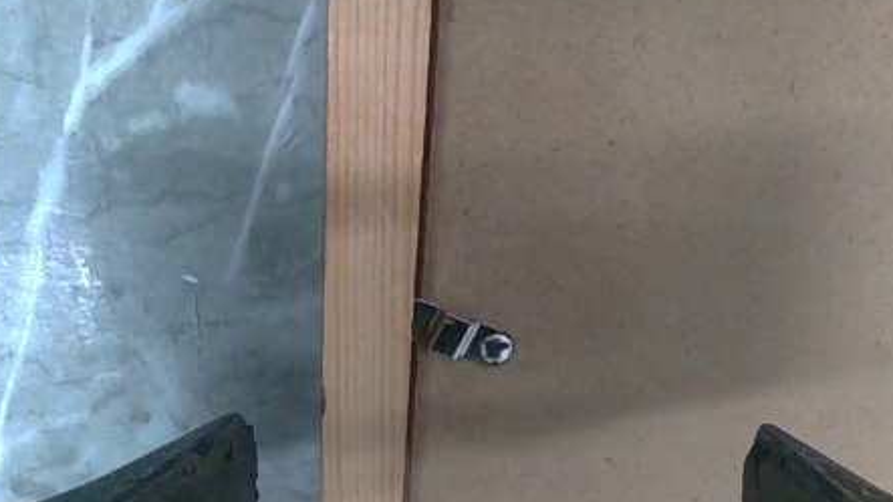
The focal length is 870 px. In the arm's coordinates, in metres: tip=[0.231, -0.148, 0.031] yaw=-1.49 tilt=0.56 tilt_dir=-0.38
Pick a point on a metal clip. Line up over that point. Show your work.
Metal clip: pixel (456, 337)
Where the gripper would land: (471, 380)
Gap right in the image ≈ -0.003 m
Gap up in the image ≈ 0.009 m
Image right, in the arm's axes = (cos(yaw), sin(yaw)) = (cos(-1.49), sin(-1.49)) = (0.081, -0.997)
Image up, in the arm's axes = (-sin(yaw), cos(yaw)) = (0.997, 0.081)
Move = gap right * image right + gap up * image up = -0.003 * (0.081, -0.997) + 0.009 * (0.997, 0.081) = (0.009, 0.004) m
New position = tip + move = (0.231, -0.148) + (0.009, 0.004) = (0.240, -0.144) m
Length of the move = sqrt(0.009^2 + 0.004^2) = 0.010 m
Lined up before the move (within 0.02 m)? 0.010 < 0.02, so yes
